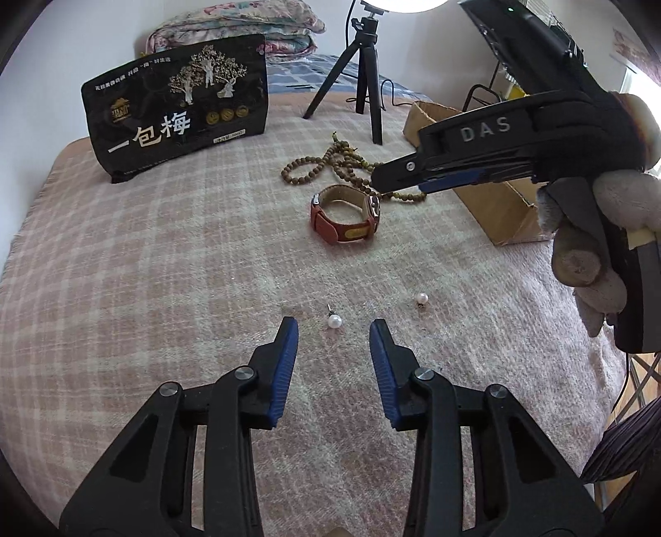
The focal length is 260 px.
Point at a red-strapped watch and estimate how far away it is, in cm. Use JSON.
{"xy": [334, 231], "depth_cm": 19.6}
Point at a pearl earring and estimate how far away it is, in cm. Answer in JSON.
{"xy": [334, 321], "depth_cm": 16.0}
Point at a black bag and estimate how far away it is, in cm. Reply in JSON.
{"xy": [161, 107], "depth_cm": 21.0}
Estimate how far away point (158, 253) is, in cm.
17.6
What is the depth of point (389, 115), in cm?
44.0
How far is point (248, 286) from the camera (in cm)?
17.3
